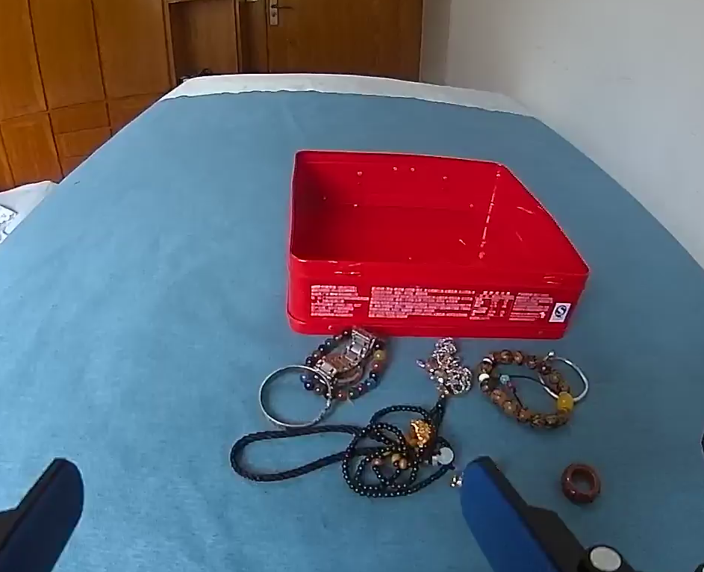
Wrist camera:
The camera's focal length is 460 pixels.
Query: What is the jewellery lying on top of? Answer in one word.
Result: Cloth
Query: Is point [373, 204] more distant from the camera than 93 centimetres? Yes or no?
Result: No
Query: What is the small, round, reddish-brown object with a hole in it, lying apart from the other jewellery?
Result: It is a thick brown ring.
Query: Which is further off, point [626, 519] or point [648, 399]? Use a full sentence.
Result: Of point [626, 519] and point [648, 399], the camera is farther from point [648, 399].
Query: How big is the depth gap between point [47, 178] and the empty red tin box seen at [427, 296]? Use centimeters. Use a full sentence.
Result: The camera's distance to point [47, 178] is greater than its distance to the empty red tin box seen at [427, 296] by 190.4 centimetres.
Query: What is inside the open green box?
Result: The box is red, and it's empty.
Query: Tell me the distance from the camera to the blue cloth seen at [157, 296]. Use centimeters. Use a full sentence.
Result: In camera coordinates, the blue cloth seen at [157, 296] has a depth of 41.5 centimetres.
